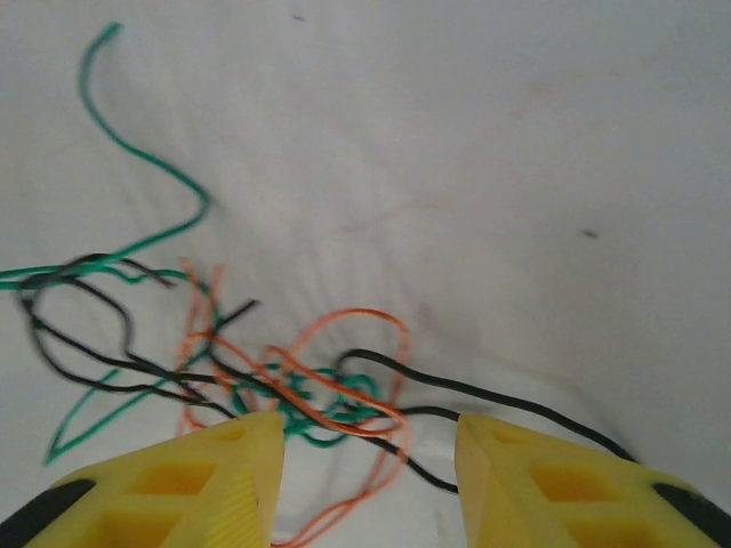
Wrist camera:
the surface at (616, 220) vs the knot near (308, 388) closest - the surface at (616, 220)
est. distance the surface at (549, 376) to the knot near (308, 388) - 8.6 centimetres
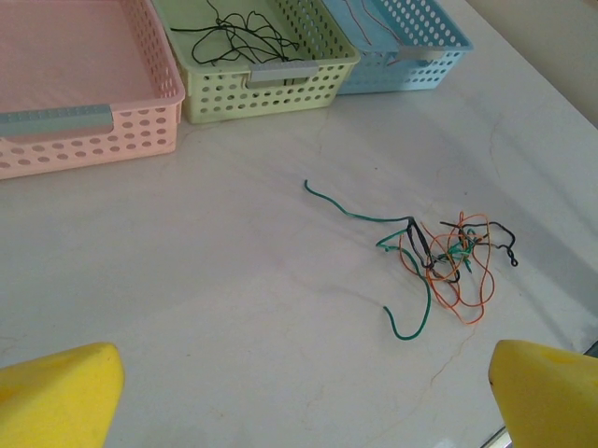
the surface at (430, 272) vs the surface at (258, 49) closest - the surface at (430, 272)
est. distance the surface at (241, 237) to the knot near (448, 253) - 23.4 centimetres
